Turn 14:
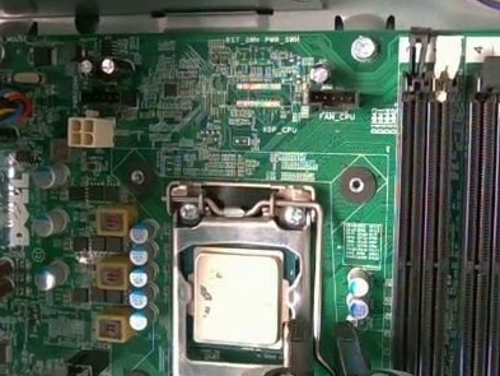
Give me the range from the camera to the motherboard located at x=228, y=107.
About 0.173 m

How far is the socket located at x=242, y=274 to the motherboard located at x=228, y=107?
About 0.056 m

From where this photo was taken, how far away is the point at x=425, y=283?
About 0.158 m

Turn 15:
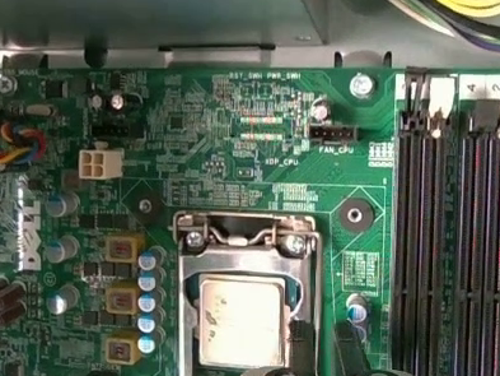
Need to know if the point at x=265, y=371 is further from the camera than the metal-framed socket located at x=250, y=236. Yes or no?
No

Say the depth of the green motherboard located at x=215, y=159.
About 0.183 m

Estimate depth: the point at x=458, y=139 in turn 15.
About 0.161 m

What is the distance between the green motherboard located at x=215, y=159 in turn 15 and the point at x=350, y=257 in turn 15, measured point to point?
About 0.059 m

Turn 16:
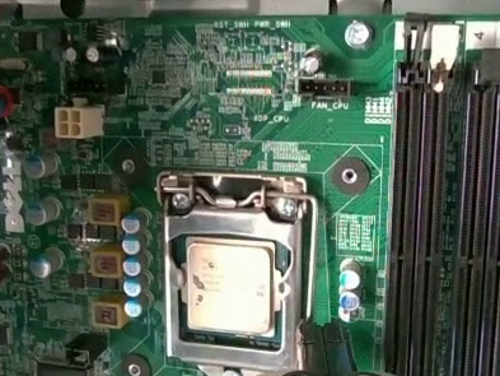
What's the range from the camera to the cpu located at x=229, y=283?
About 0.172 m

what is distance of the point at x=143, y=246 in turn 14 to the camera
About 0.177 m

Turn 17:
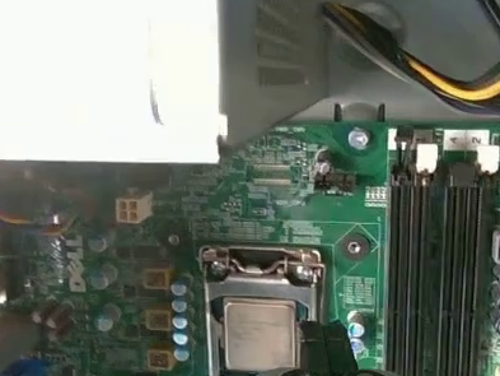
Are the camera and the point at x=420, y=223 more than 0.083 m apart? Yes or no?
Yes

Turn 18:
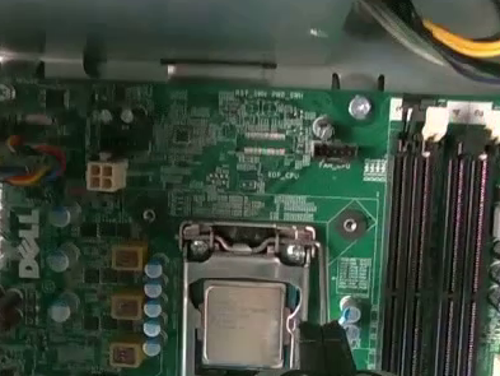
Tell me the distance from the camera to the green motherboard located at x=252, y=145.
About 0.190 m

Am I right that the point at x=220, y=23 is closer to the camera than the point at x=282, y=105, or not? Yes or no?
Yes

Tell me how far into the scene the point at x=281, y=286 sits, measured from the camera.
About 0.190 m

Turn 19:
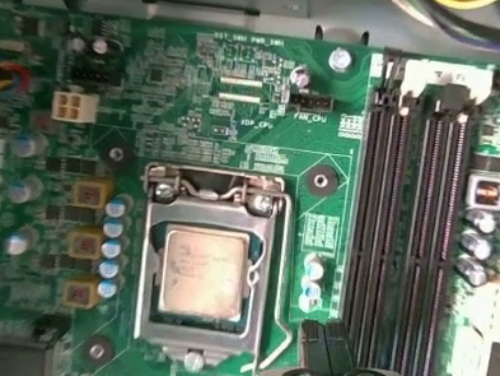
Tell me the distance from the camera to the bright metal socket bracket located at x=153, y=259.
About 0.188 m

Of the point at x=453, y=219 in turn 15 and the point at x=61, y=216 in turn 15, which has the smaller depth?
The point at x=453, y=219 in turn 15

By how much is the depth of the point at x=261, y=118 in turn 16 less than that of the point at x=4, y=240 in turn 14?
0.032 m

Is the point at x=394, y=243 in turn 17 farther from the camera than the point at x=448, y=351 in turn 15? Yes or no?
Yes

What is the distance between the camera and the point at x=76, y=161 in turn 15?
About 0.195 m

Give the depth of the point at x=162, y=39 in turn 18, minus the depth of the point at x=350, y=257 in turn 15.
-0.033 m

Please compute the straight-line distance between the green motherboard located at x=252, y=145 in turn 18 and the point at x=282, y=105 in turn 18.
About 0.019 m

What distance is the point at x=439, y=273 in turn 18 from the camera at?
About 0.185 m

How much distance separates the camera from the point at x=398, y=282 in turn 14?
About 0.160 m

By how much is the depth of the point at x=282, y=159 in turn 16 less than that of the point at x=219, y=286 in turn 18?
0.026 m

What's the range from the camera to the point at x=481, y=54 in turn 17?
About 0.187 m

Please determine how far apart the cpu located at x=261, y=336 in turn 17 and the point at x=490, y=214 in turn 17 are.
About 0.105 m

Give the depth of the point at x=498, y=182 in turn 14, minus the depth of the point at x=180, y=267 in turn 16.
-0.025 m

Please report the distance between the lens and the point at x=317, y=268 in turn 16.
About 0.169 m

